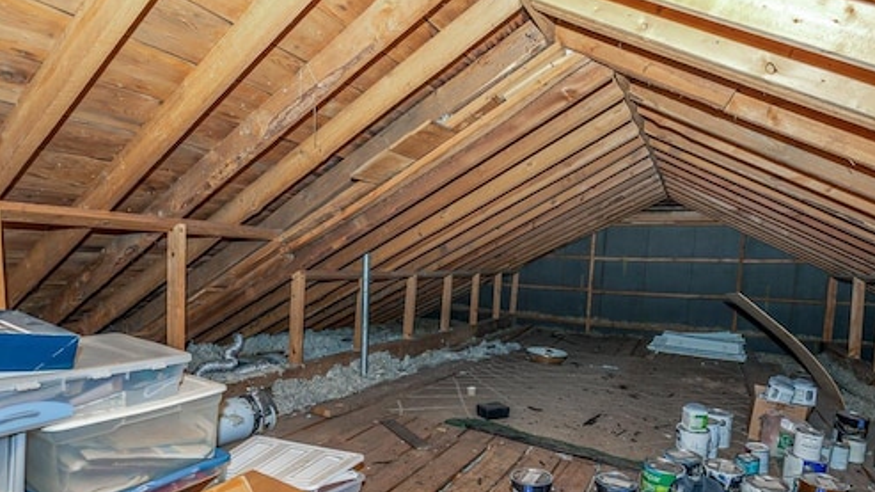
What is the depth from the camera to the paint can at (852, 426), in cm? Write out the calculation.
Edges: (833, 423), (870, 423)
Real span across the view ~ 22.8 cm
Span in pixels = 870 - 833 = 37 px
Focal length ~ 500 px
Distance from the camera = focal length * real span / span in pixels = 500 * 22.8 / 37 = 308.1 cm
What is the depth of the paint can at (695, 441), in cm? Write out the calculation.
Edges: (675, 437), (709, 445)
Real span across the view ~ 19.1 cm
Span in pixels = sqrt((709 - 675)**2 + (445 - 437)**2) = 35 px
Distance from the camera = focal length * real span / span in pixels = 500 * 19.1 / 35 = 272.9 cm
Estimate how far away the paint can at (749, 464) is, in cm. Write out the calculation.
Edges: (734, 461), (769, 461)
Real span across the view ~ 16.6 cm
Span in pixels = 769 - 734 = 35 px
Distance from the camera = focal length * real span / span in pixels = 500 * 16.6 / 35 = 237.1 cm
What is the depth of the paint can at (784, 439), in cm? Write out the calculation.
Edges: (787, 417), (778, 457)
Real span across the view ~ 22.7 cm
Span in pixels = sqrt((787 - 778)**2 + (457 - 417)**2) = 41 px
Distance from the camera = focal length * real span / span in pixels = 500 * 22.7 / 41 = 276.8 cm
